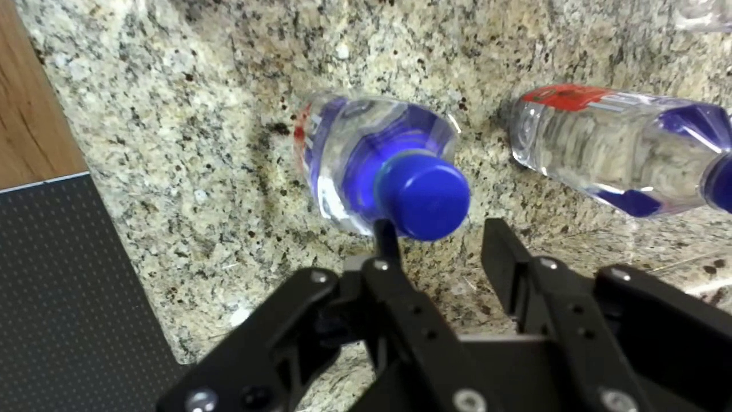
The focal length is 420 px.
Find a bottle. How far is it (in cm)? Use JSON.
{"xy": [631, 146], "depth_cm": 22.6}
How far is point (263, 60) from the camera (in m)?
0.283
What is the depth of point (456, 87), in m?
0.321
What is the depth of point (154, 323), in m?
1.252
